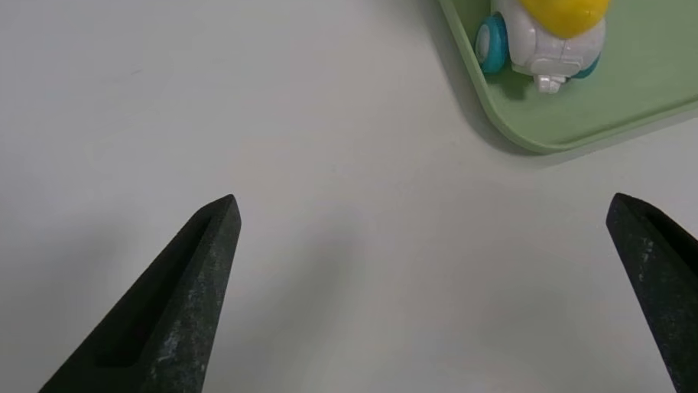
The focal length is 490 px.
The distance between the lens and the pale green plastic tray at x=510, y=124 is 0.24 m.
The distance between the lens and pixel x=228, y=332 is 0.20 m.
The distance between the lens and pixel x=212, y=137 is 0.22 m.
